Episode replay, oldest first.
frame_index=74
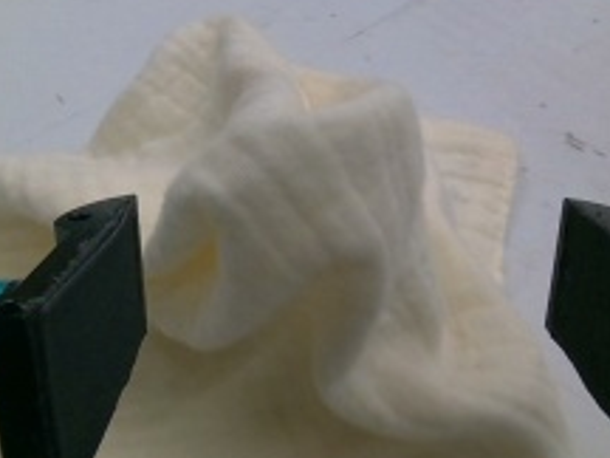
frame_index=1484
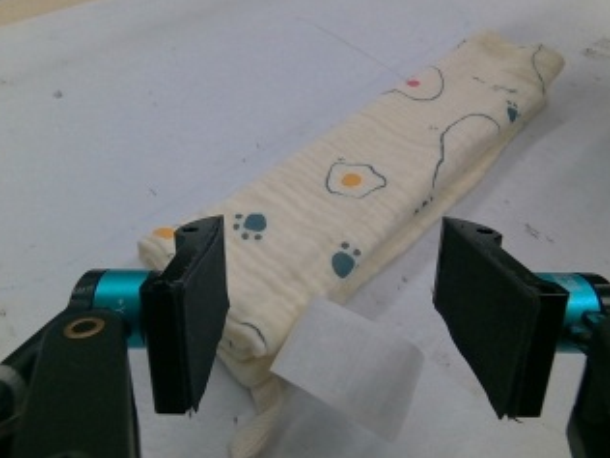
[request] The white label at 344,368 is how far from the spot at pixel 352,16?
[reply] 12.9 inches.
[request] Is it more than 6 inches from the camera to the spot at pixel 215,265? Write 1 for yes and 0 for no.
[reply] 0
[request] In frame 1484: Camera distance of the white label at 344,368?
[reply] 5.1 inches.
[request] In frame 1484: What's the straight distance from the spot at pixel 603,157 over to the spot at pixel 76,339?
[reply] 12.8 inches.
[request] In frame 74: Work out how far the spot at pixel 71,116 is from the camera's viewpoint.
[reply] 9.1 inches.
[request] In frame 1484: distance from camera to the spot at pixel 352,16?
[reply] 14.3 inches.
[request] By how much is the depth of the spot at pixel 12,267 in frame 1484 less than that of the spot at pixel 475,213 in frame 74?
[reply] 1.5 inches.
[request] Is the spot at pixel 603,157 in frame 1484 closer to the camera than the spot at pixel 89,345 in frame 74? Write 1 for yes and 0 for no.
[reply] 0
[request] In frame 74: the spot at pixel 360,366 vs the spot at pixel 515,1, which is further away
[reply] The spot at pixel 515,1.
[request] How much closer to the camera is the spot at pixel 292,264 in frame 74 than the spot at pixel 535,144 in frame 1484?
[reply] 6.5 inches.
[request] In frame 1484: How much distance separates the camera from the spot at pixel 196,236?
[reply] 3.5 inches.
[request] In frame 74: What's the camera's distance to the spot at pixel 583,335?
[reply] 3.8 inches.
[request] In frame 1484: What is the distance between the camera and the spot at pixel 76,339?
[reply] 2.4 inches.
